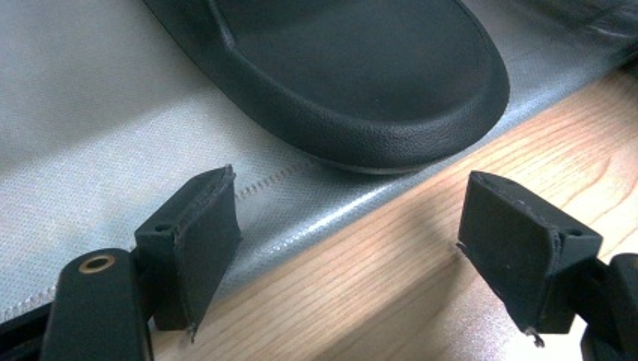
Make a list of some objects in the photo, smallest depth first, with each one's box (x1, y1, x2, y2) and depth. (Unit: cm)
1. black padded object: [146, 0, 509, 173]; 9.7 cm
2. gray fabric mat: [0, 0, 636, 322]; 13.3 cm

